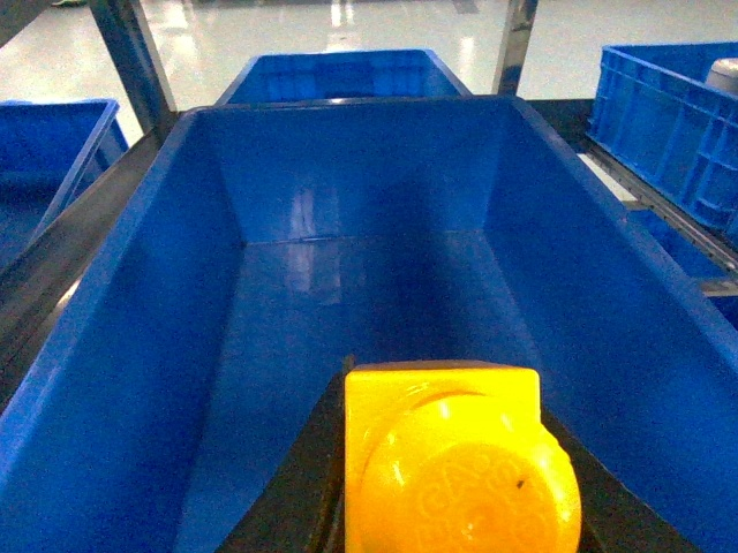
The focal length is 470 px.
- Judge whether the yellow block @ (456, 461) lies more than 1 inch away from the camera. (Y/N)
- Y
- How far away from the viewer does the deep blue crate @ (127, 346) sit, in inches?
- around 11.5 inches
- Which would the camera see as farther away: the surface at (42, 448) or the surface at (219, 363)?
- the surface at (219, 363)
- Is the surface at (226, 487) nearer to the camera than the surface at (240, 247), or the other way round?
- the surface at (226, 487)
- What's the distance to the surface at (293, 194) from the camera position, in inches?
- around 21.8 inches
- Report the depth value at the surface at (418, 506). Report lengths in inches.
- around 2.4 inches
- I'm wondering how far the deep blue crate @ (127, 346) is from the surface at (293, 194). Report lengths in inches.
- around 12.0 inches
